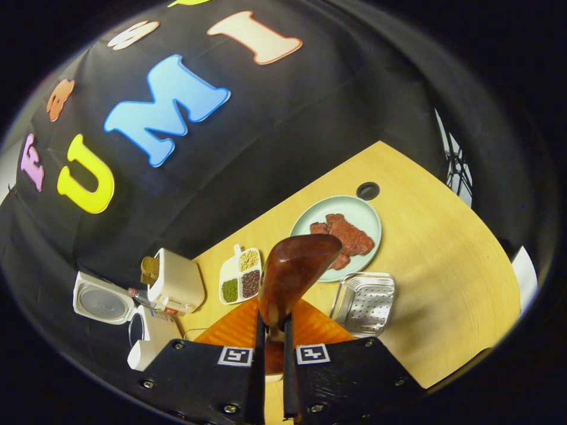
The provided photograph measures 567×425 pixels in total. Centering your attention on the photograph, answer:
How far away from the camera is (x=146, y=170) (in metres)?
0.47

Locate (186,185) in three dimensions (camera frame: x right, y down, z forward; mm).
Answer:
(-306, -101, 545)

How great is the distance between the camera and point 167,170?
19.52 inches

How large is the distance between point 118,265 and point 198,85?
97.1 cm

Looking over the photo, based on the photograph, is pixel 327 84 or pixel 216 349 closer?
pixel 216 349

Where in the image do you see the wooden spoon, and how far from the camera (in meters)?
(294, 268), 0.068 meters

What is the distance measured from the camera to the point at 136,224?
22.45 inches

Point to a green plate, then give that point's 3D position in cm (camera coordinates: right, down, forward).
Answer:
(365, 221), at (15.7, 1.9, 34.1)

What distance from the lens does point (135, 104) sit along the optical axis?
0.33 metres

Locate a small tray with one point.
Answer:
[237,275]

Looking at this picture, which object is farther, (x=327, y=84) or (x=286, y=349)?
(x=327, y=84)

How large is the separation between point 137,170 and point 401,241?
722mm

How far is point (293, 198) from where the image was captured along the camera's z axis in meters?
0.53

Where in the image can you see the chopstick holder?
(365, 304)

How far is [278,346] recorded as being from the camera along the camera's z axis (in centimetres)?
7.5

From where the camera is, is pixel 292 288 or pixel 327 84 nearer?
pixel 292 288

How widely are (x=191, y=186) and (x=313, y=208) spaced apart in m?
0.39

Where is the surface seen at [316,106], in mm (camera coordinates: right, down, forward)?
(98, -339, 454)

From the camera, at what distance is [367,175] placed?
0.42m

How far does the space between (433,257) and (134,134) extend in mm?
779

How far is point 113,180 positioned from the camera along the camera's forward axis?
1.446ft
